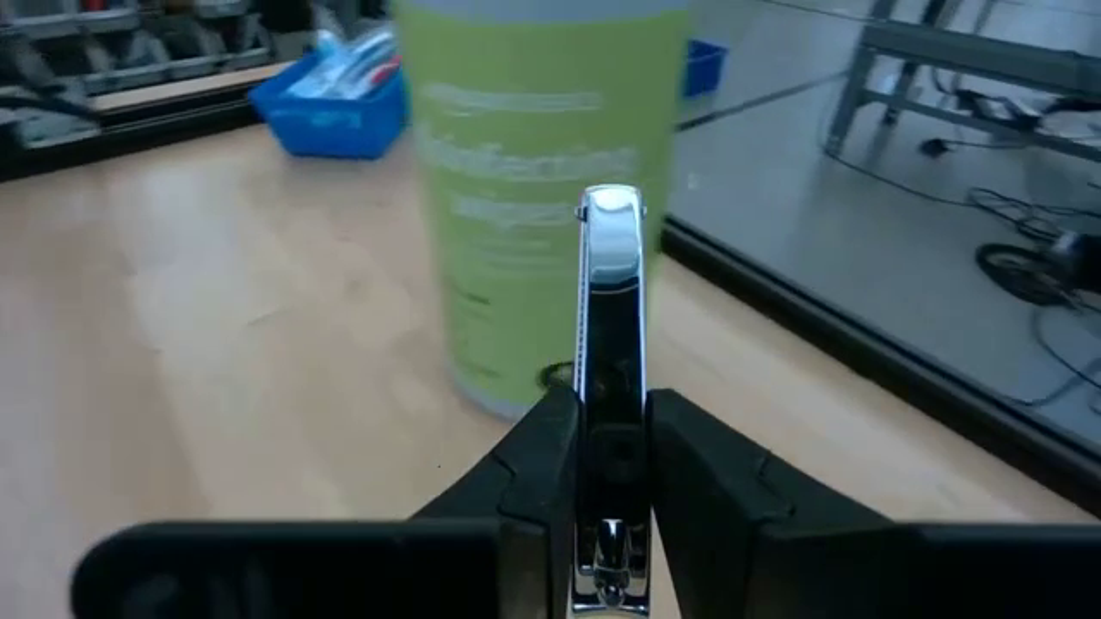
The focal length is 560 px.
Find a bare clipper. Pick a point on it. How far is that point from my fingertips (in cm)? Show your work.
Where the fingertips would meet: pixel (606, 407), depth ~ 10.9 cm
Bare clipper: pixel (609, 361), depth ~ 9.6 cm
Ahead = object depth - fingertip depth = 9.6 - 10.9 = -1.3 cm
Right of the fingertips ~ -0.1 cm
Down from the fingertips ~ -1.0 cm
Total distance = sqrt(ahead**2 + right**2 + down**2) = sqrt((-1.3)**2 + (-0.1)**2 + (-1.0)**2) = 1.6 cm
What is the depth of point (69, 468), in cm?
25.1
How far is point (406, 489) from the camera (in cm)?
24.6
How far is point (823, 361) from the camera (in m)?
0.31
